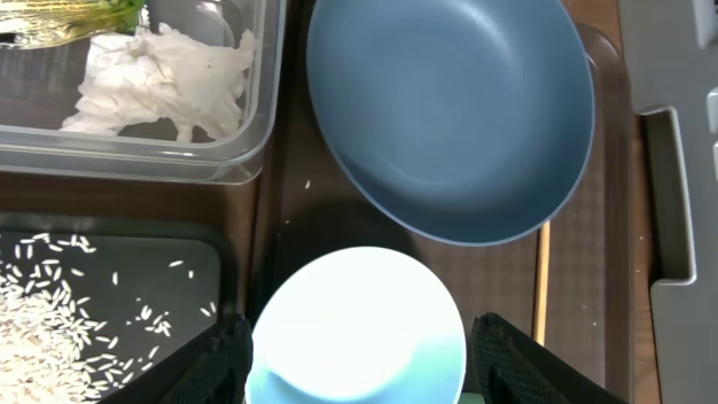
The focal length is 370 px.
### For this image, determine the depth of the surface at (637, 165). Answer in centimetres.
33 cm

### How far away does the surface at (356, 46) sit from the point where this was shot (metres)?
0.25 m

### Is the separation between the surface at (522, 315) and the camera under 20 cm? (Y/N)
N

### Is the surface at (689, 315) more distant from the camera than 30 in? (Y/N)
N

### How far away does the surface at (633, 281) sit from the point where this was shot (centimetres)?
31 cm

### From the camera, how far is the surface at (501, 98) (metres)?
0.29 m

